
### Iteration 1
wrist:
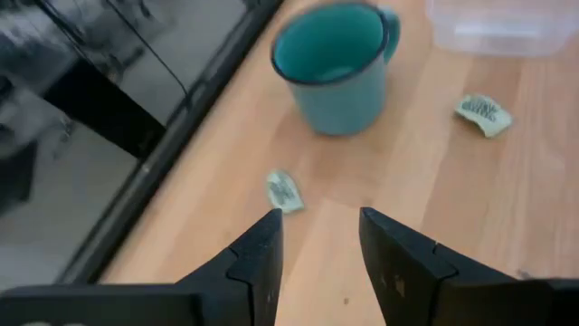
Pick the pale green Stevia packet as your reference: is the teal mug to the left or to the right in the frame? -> left
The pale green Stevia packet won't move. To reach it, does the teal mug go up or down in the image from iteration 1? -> down

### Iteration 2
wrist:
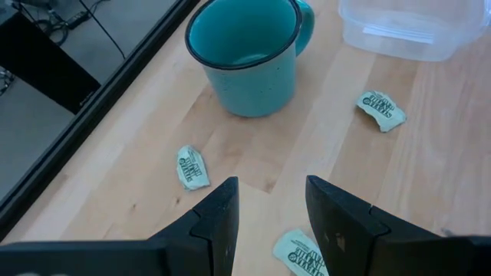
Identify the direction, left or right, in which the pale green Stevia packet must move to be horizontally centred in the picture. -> left
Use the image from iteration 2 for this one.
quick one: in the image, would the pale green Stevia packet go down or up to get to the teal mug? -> up
